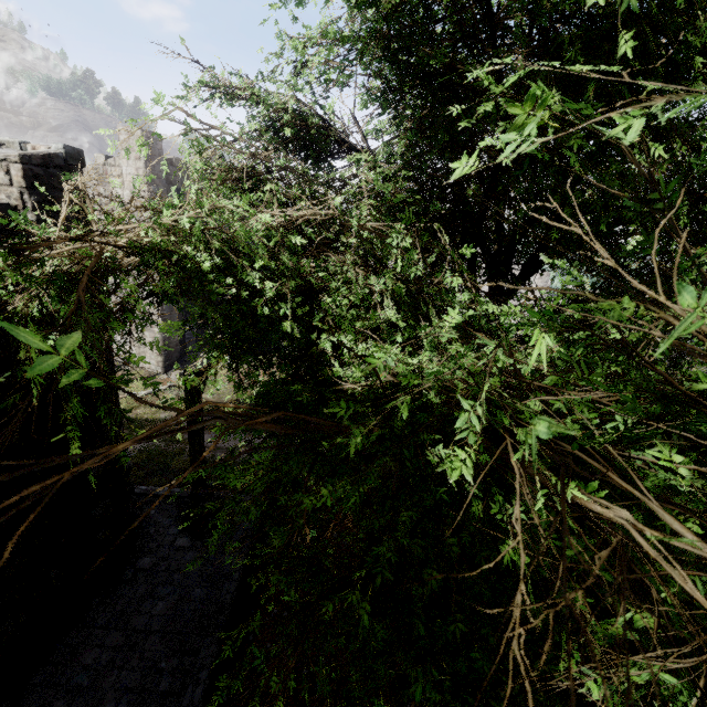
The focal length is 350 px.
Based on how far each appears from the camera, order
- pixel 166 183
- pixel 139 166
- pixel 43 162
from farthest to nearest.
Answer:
pixel 166 183
pixel 139 166
pixel 43 162

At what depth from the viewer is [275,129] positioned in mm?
5434

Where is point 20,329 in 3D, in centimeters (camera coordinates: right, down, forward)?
(-75, -5, 80)

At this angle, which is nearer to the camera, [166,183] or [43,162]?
[43,162]

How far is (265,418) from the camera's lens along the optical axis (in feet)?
3.82

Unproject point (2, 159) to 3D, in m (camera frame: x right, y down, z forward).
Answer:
(-5.18, -2.86, 5.22)

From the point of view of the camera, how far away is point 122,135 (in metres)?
16.4

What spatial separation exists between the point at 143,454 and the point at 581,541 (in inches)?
623

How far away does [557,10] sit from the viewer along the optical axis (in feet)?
7.35

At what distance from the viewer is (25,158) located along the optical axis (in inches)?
209

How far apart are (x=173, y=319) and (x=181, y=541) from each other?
1416 cm

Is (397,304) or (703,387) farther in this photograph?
(397,304)

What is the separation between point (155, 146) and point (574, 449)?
70.6 feet

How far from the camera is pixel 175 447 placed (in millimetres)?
14164

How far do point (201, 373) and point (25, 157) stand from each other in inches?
198

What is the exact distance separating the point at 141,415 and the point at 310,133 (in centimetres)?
1544

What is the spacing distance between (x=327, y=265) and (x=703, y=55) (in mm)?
3277

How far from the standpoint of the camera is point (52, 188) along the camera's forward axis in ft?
19.0

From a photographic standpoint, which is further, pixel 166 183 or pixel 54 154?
pixel 166 183

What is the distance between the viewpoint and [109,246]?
250cm

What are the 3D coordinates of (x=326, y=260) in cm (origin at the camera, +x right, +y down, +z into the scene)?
(-29, -101, 383)

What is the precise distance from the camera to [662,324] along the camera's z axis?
2.82m

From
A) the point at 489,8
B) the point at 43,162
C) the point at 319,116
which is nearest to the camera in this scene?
the point at 489,8
